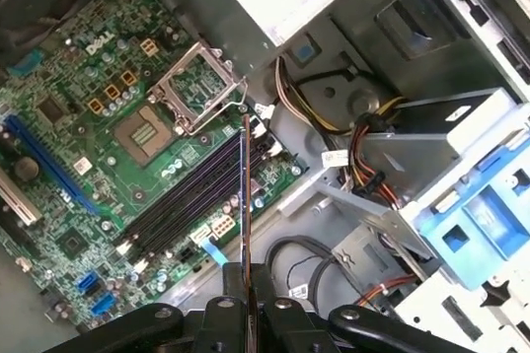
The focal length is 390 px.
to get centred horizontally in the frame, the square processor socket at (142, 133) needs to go right.
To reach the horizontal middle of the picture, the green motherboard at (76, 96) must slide right.
